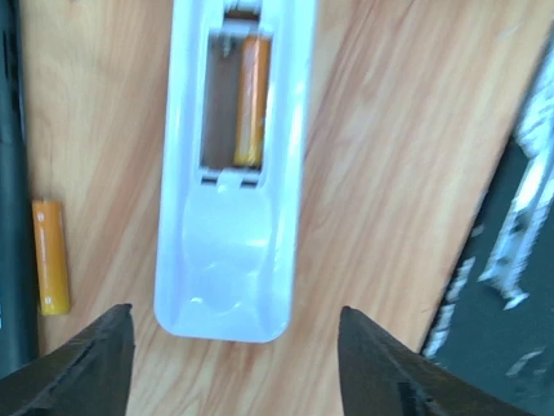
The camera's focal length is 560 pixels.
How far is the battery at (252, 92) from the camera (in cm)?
18.8
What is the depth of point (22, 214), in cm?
20.2
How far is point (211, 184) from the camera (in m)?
0.19
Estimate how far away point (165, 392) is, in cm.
21.7
